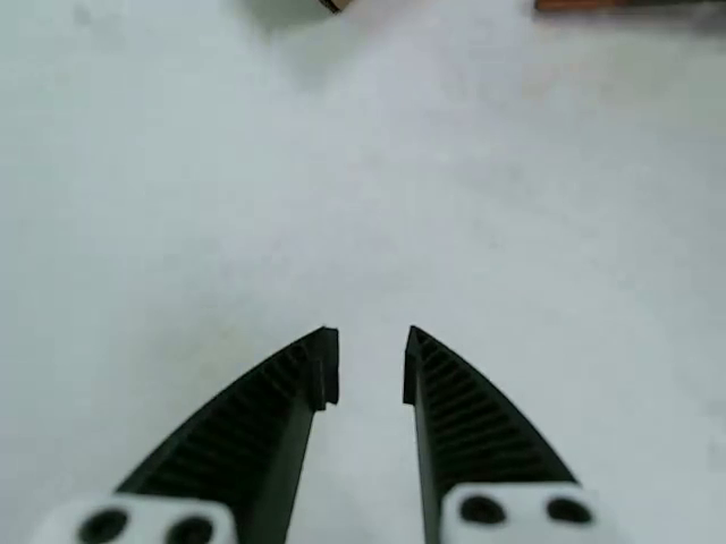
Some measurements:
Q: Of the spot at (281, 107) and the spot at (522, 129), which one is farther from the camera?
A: The spot at (281, 107).
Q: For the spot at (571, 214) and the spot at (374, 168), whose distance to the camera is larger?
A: The spot at (374, 168).
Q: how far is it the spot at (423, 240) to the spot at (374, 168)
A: 3.9 centimetres.
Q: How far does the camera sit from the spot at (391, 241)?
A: 22.0 centimetres.
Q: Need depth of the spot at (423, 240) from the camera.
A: 21.5 centimetres.
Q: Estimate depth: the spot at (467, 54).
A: 20.8 centimetres.
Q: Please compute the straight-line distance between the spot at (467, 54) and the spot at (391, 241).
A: 8.2 centimetres.
